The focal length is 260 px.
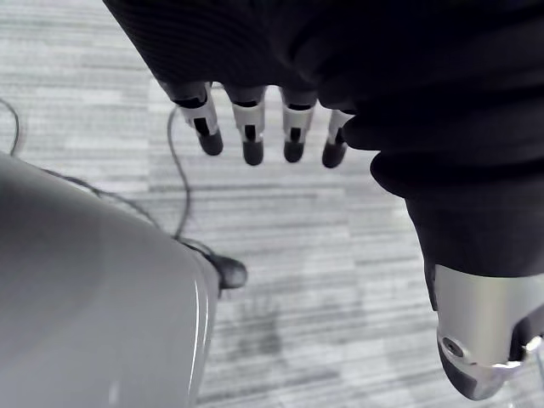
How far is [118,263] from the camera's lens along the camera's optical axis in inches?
5.16

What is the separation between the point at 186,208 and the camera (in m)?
0.55

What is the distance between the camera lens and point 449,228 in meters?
0.06

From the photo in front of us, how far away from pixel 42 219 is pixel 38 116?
1.884ft

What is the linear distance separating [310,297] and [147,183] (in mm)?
438

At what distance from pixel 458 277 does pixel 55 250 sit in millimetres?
149

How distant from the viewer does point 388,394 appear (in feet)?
1.91

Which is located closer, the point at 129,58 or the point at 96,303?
the point at 96,303

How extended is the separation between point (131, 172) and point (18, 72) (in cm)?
30.0

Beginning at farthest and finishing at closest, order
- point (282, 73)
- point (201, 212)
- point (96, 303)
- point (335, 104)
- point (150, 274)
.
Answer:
point (201, 212) > point (150, 274) > point (96, 303) > point (282, 73) > point (335, 104)

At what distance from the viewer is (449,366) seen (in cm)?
11.0

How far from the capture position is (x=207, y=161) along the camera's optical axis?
580 mm

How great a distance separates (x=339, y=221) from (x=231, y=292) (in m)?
0.32

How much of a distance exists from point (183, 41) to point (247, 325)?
56.9 cm

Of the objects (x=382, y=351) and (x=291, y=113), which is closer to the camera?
(x=291, y=113)

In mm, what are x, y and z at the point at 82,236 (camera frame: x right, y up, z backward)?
(-90, -12, -118)

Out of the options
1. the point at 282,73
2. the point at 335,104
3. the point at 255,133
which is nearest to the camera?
the point at 335,104

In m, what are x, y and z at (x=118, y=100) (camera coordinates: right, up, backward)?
(-0.337, 0.231, -0.543)

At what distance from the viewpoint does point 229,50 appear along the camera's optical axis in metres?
0.08

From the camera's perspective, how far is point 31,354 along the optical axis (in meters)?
0.10

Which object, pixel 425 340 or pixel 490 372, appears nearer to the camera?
pixel 490 372

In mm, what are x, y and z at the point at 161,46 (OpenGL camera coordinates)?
(-37, 52, -82)

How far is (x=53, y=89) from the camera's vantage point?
51.7cm
